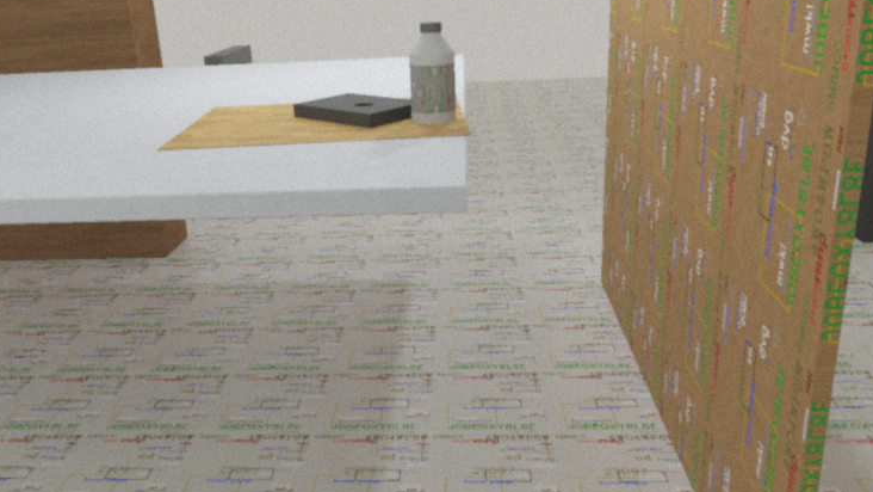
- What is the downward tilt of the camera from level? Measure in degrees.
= 21
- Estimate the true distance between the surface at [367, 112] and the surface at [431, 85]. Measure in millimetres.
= 95
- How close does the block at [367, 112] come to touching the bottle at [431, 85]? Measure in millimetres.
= 6
